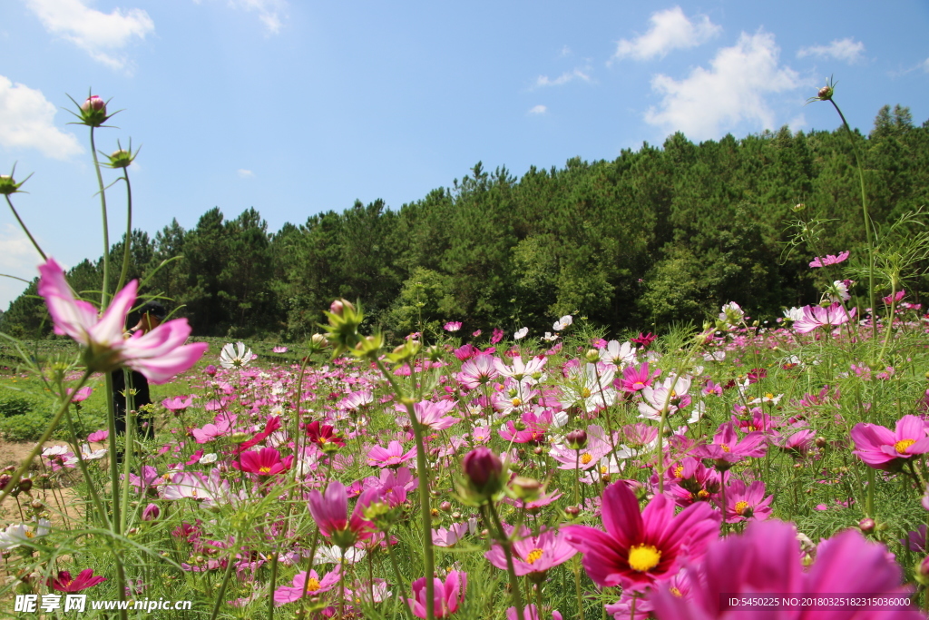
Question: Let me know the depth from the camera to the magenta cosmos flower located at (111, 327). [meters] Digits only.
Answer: 0.238

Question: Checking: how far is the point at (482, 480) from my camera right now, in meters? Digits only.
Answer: 0.234

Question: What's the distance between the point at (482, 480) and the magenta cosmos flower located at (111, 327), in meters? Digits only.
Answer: 0.166

